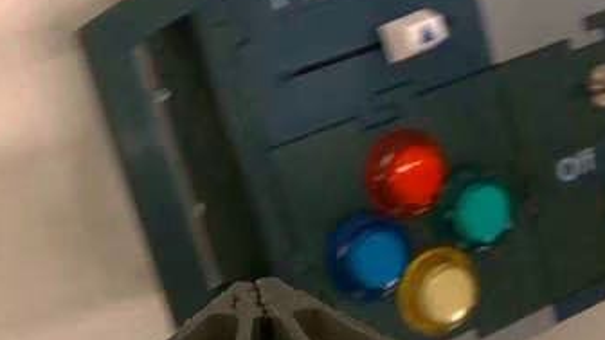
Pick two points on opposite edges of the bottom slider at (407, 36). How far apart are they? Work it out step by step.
True size: about 2.3 cm
Opposite edges: (382, 47), (446, 21)
Size in pixels = sqrt((446 - 382)^2 + (47 - 21)^2) = 69 px
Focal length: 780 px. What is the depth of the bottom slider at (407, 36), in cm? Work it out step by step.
Depth = focal length * true size / size in pixels = 780 * 2.3 / 69 = 26.0 cm
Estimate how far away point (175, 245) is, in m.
0.26
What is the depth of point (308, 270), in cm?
27.5
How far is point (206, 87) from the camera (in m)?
0.27
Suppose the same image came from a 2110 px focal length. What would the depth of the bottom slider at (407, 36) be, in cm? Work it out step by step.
Depth = focal length * true size / size in pixels = 2110 * 2.3 / 69 = 70.3 cm
